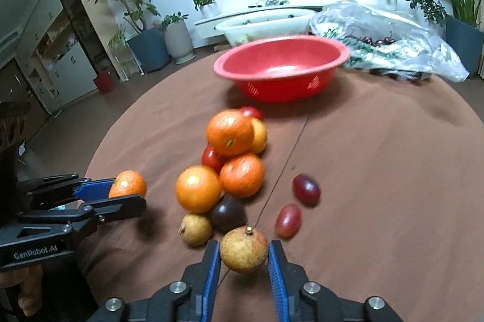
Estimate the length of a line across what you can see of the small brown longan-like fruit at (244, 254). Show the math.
Physical size ≈ 2.6 cm
Edges: (244, 226), (244, 273)
Apparent size = 273 - 226 = 47 px
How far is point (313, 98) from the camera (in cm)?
26.4
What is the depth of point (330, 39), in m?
0.263
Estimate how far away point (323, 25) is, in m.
0.299
